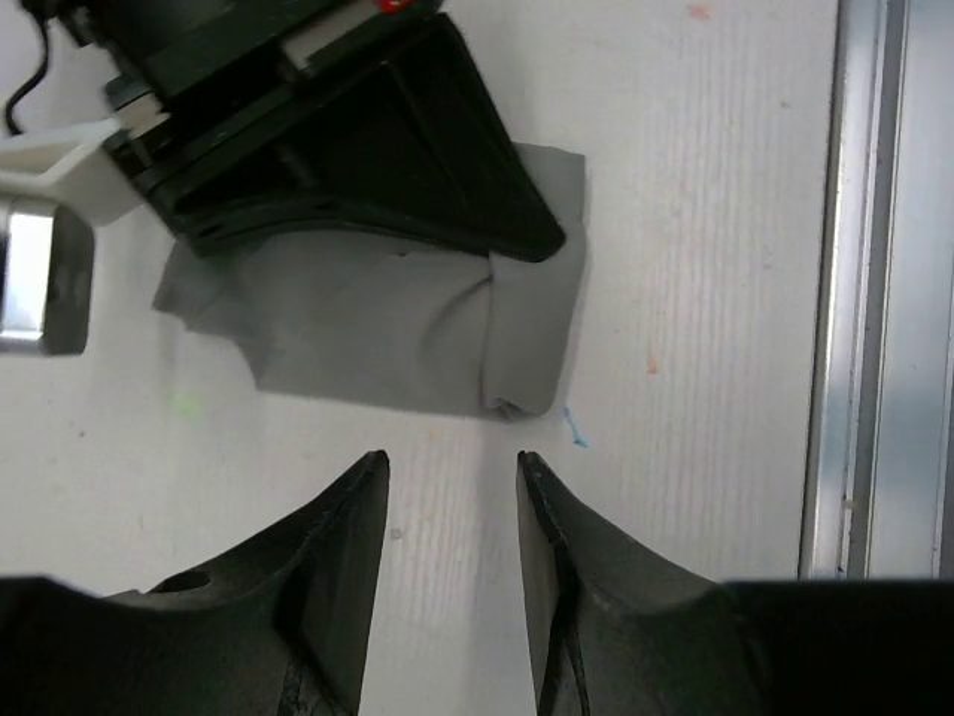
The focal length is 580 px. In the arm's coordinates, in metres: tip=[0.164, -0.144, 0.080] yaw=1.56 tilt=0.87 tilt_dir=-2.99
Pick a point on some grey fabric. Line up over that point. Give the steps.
Grey fabric: at (352, 316)
Where the gripper would land: (497, 430)
Gap right in the picture ≈ -0.057 m
Gap up in the picture ≈ 0.042 m
Picture right, in the arm's axes = (cos(yaw), sin(yaw)) = (cos(1.56), sin(1.56)) = (0.011, 1.000)
Picture up, in the arm's axes = (-sin(yaw), cos(yaw)) = (-1.000, 0.011)
Move = gap right × picture right + gap up × picture up = -0.057 × (0.011, 1.000) + 0.042 × (-1.000, 0.011) = (-0.043, -0.057) m
Target = tip + move = (0.164, -0.144) + (-0.043, -0.057) = (0.121, -0.201) m
Length of the move = √((-0.043)² + (-0.057)²) = 0.071 m
Lined up already (within 0.02 m)? 0.071 ≥ 0.02, so no
